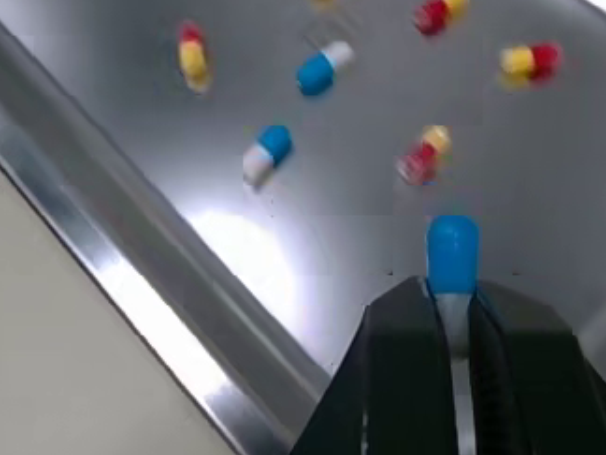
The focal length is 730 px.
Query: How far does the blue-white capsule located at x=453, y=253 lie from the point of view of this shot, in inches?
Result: The camera is 3.9 inches from the blue-white capsule located at x=453, y=253.
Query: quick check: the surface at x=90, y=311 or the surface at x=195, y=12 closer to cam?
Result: Should be the surface at x=90, y=311.
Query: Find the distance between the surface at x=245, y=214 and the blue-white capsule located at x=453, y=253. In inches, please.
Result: About 5.0 inches.
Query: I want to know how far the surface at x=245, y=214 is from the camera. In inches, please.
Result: Roughly 8.7 inches.
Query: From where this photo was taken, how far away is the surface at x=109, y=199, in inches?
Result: Somewhere near 8.5 inches.
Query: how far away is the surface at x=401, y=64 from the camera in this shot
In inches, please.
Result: Roughly 9.5 inches from the viewpoint.
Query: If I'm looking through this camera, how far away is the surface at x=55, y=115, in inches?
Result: 9.3 inches from the camera.
